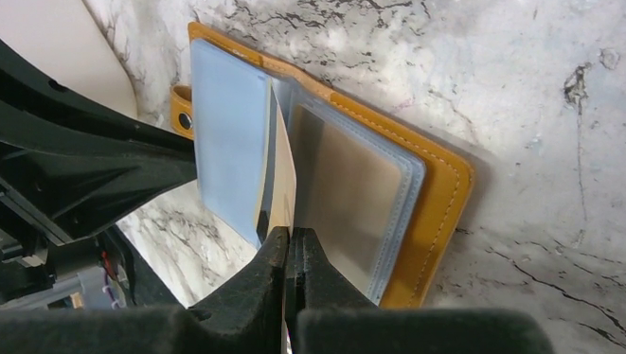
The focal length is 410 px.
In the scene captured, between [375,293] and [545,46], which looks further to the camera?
[375,293]

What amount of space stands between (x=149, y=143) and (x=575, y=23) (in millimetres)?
195

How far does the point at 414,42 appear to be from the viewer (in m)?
0.123

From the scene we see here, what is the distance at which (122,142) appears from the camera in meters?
0.209

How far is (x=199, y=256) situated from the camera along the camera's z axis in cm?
29.5

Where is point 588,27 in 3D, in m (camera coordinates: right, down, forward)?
(0.060, -0.033, 0.090)

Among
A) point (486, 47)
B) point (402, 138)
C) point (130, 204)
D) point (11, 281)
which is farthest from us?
point (11, 281)

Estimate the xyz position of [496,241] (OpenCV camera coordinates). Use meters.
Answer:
(0.053, 0.019, 0.119)

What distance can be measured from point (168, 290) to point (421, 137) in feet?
1.075

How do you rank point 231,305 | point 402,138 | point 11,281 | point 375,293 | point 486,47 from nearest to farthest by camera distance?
point 231,305 < point 486,47 < point 402,138 < point 375,293 < point 11,281

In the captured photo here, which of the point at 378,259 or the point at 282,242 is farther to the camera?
the point at 378,259

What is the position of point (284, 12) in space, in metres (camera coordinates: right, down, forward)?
(-0.011, -0.065, 0.162)

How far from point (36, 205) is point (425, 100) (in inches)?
7.21

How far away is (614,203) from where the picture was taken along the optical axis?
0.094 m

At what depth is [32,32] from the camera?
0.293m

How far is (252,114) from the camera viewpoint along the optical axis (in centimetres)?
17.9

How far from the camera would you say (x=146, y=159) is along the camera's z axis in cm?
21.2

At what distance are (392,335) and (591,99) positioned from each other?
0.088 meters

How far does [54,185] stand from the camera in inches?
8.03

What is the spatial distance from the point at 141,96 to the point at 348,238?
215 millimetres

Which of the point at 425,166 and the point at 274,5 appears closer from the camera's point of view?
the point at 425,166

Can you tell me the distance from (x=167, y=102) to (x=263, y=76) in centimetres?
12.7

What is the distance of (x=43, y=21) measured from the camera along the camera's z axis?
0.306m
